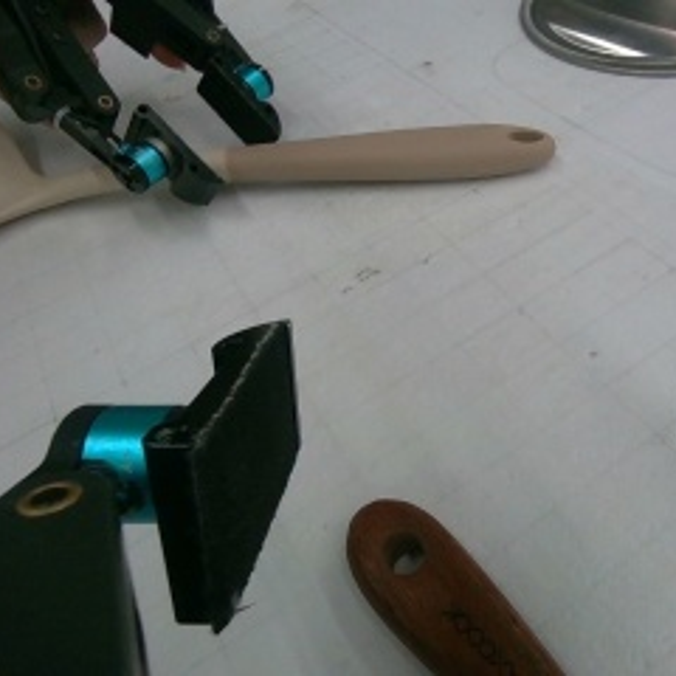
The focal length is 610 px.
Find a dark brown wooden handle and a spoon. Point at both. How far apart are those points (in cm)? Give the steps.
Dark brown wooden handle: pixel (452, 604), depth ≈ 13.0 cm
Spoon: pixel (378, 156), depth ≈ 23.7 cm
Difference in the image plane ≈ 12.9 cm
Depth difference = 23.7 − 13.0 = 10.7 cm
Distance = √(difference in the image plane² + depth difference²) = √(12.9² + 10.7²) = 16.8 cm
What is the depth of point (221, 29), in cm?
25.1
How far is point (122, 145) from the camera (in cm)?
22.9
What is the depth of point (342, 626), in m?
0.143
